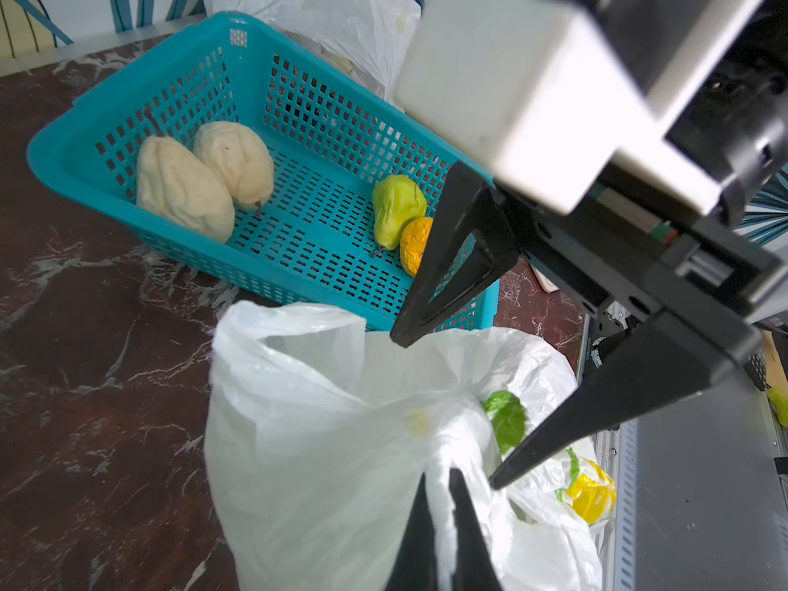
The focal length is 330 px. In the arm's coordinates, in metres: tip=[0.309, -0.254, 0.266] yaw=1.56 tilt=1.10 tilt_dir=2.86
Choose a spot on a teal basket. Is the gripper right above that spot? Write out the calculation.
Teal basket: at (133, 81)
Going straight down, the gripper lands at: (305, 504)
Gap right in the image ≈ -0.199 m
Gap up in the image ≈ 0.259 m
Image right, in the arm's axes = (cos(yaw), sin(yaw)) = (cos(1.56), sin(1.56)) = (0.011, 1.000)
Image up, in the arm's axes = (-sin(yaw), cos(yaw)) = (-1.000, 0.011)
Move = gap right * image right + gap up * image up = -0.199 * (0.011, 1.000) + 0.259 * (-1.000, 0.011) = (-0.261, -0.196) m
Target = tip + move = (0.309, -0.254) + (-0.261, -0.196) = (0.048, -0.450) m
Distance to move = sqrt((-0.261)^2 + (-0.196)^2) = 0.326 m
Lined up (within 0.02 m)? 0.326 >= 0.02, so no
